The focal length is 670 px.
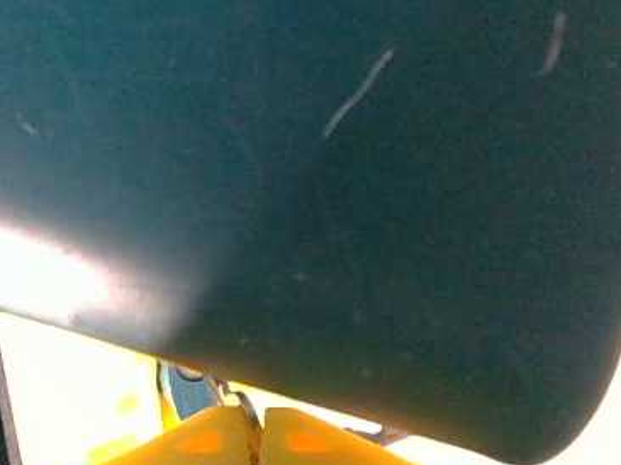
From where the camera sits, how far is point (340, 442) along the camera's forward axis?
0.08 metres

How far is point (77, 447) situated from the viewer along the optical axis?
0.368 feet

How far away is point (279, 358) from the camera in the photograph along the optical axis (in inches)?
2.21

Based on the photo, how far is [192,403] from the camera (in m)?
0.12

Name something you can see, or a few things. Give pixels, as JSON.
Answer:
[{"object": "box", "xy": [262, 38]}, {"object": "thin wire ring", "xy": [253, 420]}]

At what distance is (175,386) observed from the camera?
11.5cm

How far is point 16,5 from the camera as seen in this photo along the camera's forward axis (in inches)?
1.80

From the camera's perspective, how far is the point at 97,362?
4.47 inches

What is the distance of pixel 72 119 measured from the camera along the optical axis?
1.90 inches
